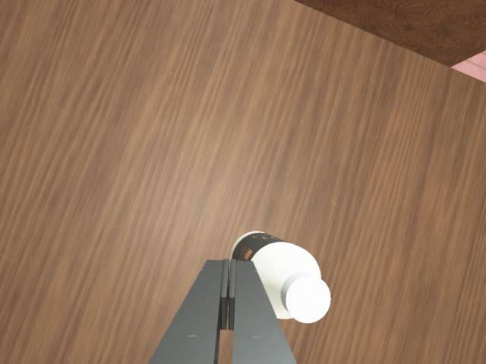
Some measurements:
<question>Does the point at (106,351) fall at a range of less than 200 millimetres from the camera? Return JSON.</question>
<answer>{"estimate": false}</answer>
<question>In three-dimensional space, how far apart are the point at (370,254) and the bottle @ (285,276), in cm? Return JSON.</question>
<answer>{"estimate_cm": 20.3}</answer>
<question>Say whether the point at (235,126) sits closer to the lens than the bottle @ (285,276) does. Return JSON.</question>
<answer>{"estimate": false}</answer>
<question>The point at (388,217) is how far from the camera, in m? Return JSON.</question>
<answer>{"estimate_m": 0.422}</answer>
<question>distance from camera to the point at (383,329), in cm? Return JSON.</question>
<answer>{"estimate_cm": 41.6}</answer>
